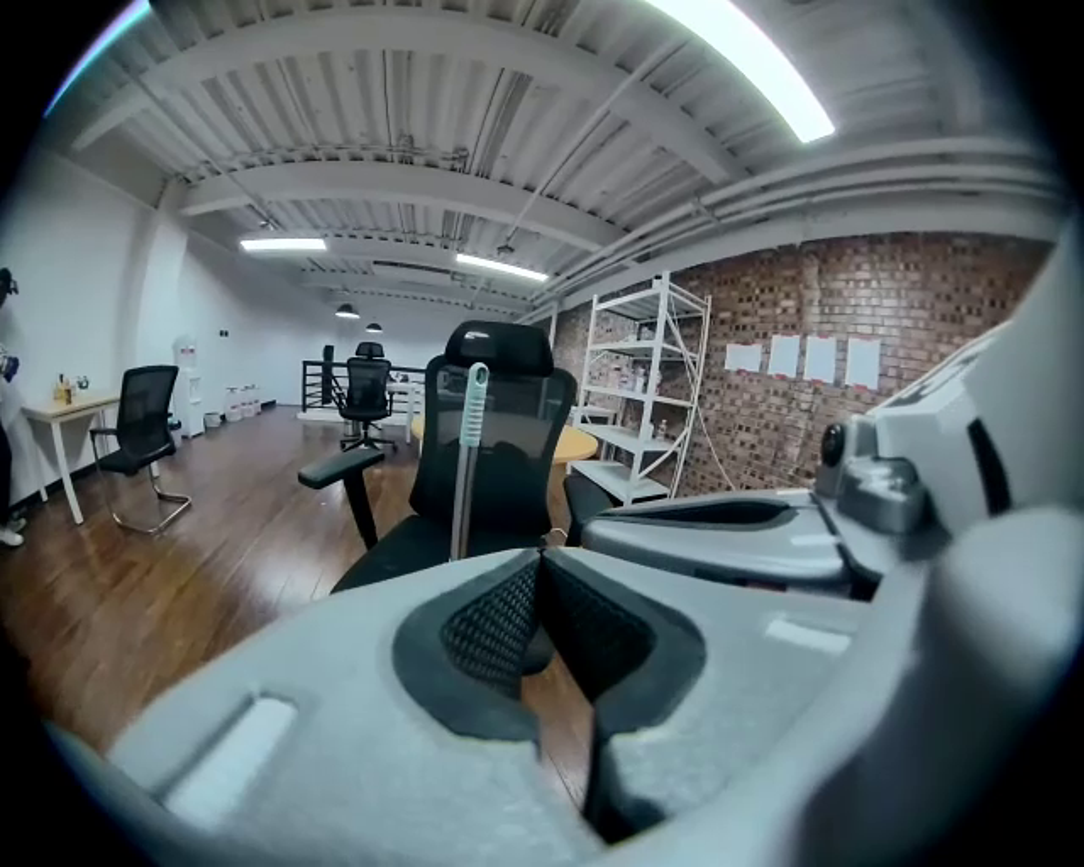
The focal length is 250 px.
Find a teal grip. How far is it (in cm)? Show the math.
Location: (480, 375)
Edges: (469, 445), (479, 363)
Size in the image = √((479 - 469)² + (445 - 363)²) = 83 px
Real size ≈ 9.7 cm
Distance from the camera = focal length × real size / size in the image = 250 × 9.7 / 83 = 29.2 cm
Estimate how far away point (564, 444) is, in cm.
115.7
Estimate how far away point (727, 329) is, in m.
1.727
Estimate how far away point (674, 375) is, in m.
2.242
